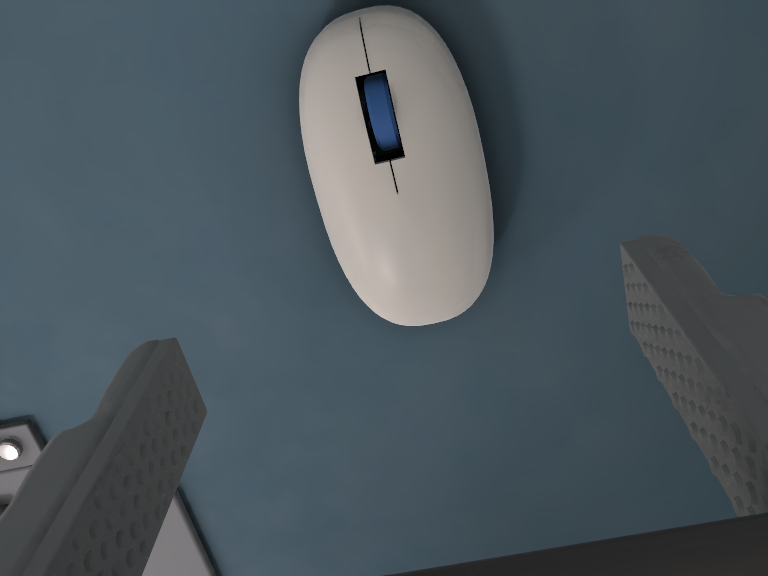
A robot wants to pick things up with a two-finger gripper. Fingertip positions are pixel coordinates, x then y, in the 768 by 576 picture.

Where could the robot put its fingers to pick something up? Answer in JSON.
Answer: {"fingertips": [[289, 192], [513, 139]]}

